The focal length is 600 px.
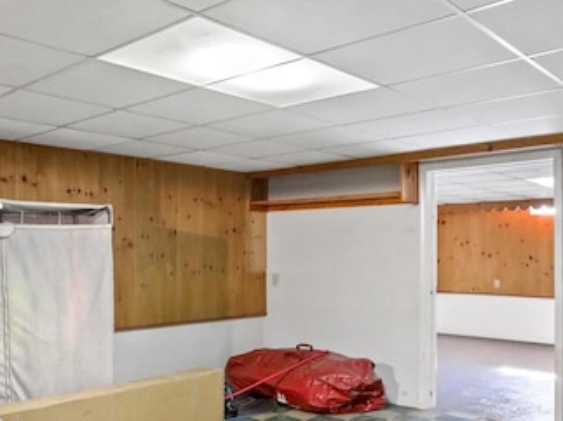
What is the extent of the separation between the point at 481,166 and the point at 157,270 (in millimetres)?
3158

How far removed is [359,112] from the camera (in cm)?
425

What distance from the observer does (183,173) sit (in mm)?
6300

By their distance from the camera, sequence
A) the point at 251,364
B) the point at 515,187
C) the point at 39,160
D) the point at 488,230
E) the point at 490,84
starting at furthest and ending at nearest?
the point at 488,230
the point at 515,187
the point at 251,364
the point at 39,160
the point at 490,84

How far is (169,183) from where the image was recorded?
6.13 meters

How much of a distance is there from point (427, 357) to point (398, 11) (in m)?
4.27

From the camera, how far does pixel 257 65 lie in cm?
317

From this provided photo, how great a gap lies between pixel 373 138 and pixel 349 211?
1.55m

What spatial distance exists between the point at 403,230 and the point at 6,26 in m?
4.57

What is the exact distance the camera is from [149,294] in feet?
19.1

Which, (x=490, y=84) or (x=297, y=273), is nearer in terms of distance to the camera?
(x=490, y=84)

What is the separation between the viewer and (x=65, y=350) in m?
4.25

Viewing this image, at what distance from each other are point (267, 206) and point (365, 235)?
1257 millimetres

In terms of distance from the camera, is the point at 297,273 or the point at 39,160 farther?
the point at 297,273

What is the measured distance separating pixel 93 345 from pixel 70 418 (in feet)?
2.72

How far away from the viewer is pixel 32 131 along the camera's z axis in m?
4.37

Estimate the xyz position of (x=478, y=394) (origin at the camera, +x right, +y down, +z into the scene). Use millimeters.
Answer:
(2070, 1996, 6805)

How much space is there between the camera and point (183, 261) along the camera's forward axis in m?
6.24

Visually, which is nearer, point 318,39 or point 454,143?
point 318,39

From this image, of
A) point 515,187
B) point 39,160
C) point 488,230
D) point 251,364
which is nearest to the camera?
point 39,160

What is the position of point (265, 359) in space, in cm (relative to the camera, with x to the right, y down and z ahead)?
(-17, 153, 613)

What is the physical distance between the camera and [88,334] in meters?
4.41

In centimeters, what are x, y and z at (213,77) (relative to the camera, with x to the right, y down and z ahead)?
(-38, -72, 333)
